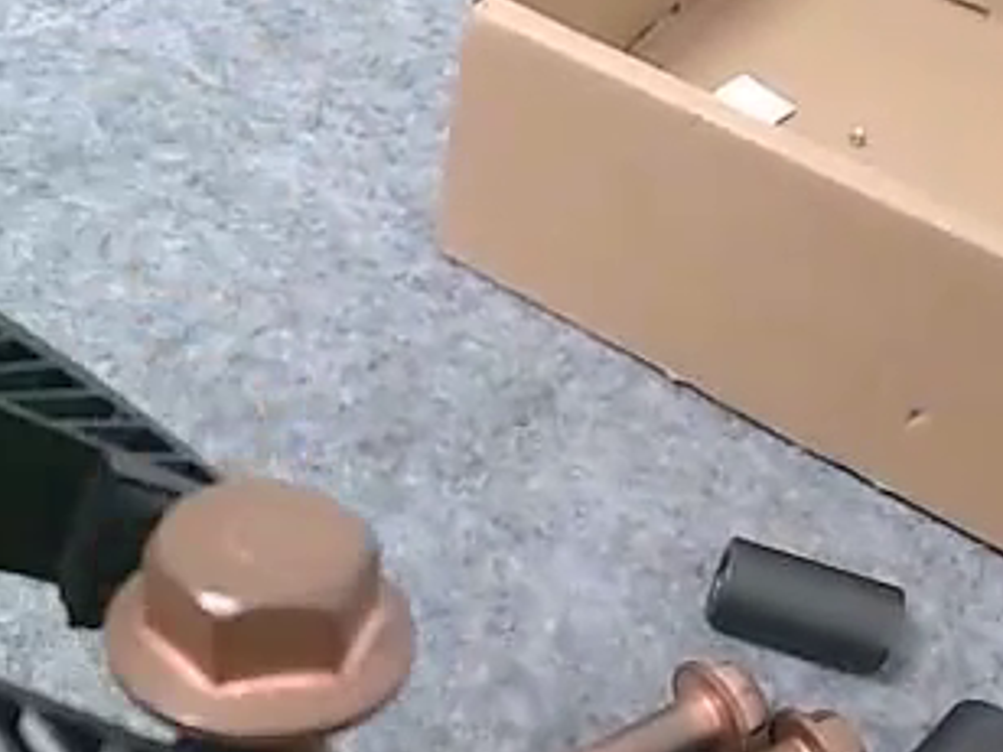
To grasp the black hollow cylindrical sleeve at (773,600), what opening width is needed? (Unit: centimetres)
For the black hollow cylindrical sleeve at (773,600), the width is 1.8 cm.
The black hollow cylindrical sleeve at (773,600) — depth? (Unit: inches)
The black hollow cylindrical sleeve at (773,600) is at a depth of 11.1 in.
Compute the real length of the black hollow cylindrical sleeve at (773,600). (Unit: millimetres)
Measured along its longest side, the black hollow cylindrical sleeve at (773,600) is about 35 mm.
